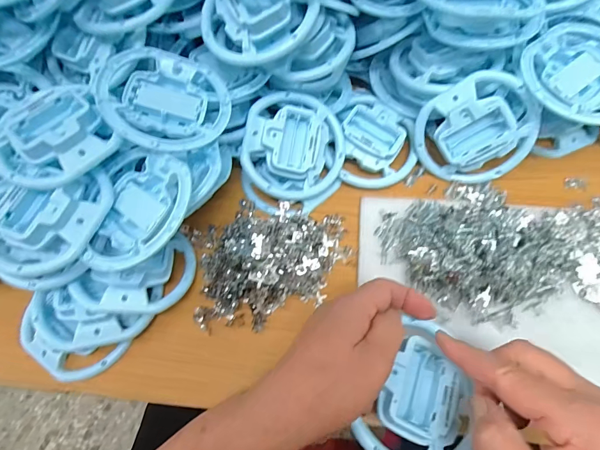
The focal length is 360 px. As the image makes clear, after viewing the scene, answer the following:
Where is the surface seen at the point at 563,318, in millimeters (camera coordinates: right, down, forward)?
(222, 79, 313)

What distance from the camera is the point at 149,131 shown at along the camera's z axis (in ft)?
0.939

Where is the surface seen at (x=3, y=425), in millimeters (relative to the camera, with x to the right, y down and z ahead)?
(-874, 590, 1028)

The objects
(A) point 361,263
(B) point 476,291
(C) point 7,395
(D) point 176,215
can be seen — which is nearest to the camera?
(D) point 176,215

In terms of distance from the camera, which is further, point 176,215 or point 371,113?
point 371,113

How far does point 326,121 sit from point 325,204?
0.271 ft

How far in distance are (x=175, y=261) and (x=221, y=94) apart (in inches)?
6.33

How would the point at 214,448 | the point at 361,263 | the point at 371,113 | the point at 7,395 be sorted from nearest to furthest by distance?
the point at 214,448
the point at 361,263
the point at 371,113
the point at 7,395

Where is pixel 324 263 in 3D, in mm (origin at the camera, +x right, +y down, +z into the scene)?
(23, 35, 335)

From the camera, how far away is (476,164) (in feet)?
1.153

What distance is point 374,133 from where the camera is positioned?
1.209 feet

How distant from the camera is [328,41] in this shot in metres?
0.338

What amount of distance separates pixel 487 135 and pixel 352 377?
254 mm

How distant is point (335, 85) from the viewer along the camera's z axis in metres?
0.389

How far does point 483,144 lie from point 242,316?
0.887 feet

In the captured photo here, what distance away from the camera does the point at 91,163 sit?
27.9cm

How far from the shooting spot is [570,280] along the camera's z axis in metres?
0.320

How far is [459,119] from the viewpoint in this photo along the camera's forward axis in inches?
13.07

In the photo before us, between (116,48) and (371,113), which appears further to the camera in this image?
(371,113)

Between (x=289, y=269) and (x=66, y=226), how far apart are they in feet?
0.583

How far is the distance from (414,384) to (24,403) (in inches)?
50.14

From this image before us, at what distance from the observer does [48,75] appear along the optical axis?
0.329m

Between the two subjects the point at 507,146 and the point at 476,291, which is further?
the point at 507,146
